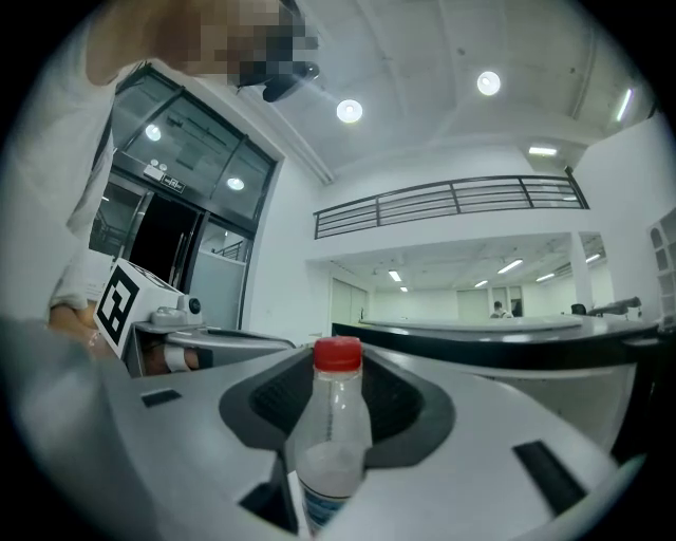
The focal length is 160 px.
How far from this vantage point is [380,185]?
11.085 feet

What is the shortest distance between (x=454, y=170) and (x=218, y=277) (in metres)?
5.007

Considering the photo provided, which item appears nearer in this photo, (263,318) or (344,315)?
(263,318)

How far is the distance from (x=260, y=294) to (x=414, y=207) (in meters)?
3.319

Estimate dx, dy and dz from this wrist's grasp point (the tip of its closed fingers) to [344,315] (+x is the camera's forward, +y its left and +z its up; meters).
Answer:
(5.295, -0.137, -1.420)

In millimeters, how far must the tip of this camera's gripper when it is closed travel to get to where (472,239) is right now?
2965

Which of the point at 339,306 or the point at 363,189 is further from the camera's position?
the point at 339,306

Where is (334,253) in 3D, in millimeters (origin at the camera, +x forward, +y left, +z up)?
(3272, 141, 414)

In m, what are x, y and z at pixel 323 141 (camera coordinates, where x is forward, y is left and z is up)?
(3.168, 0.418, 3.177)

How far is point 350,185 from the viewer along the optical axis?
3.828 metres

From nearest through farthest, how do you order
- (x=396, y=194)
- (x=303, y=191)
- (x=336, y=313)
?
(x=396, y=194)
(x=303, y=191)
(x=336, y=313)

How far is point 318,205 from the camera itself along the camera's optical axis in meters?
4.162

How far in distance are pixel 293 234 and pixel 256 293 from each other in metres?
1.519

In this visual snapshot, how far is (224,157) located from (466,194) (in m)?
4.669

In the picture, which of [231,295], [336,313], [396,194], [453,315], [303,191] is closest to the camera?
[231,295]

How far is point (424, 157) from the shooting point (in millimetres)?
3048

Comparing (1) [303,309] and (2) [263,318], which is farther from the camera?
(1) [303,309]

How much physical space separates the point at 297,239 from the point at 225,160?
7.214 ft

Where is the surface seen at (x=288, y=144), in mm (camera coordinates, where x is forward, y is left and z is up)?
(3077, 1244, 3070)

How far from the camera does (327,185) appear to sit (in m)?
4.252

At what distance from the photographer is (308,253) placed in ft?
11.818

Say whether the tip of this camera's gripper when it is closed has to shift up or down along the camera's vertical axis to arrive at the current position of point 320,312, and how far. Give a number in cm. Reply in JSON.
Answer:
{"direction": "down", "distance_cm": 96.8}

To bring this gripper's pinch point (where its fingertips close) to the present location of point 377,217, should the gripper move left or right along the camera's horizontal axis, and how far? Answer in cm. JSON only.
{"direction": "right", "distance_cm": 76.3}

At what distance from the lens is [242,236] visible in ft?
8.777

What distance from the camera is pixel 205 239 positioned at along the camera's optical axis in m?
2.096

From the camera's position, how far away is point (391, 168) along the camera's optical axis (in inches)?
132.96

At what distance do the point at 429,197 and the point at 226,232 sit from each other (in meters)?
3.914
